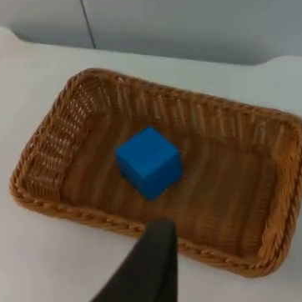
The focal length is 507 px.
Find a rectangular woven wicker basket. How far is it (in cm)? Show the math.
Position in the image: (284, 178)
Endpoints: (39, 124), (300, 205)
Apparent span = sqrt((300 - 39)^2 + (205 - 124)^2) = 273 px
Physical span: about 30.3 cm
Distance from the camera = focal length * physical span / apparent span = 507 * 30.3 / 273 = 56.3 cm
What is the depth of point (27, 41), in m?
0.809
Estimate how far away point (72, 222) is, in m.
0.514
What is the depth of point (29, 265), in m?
0.537
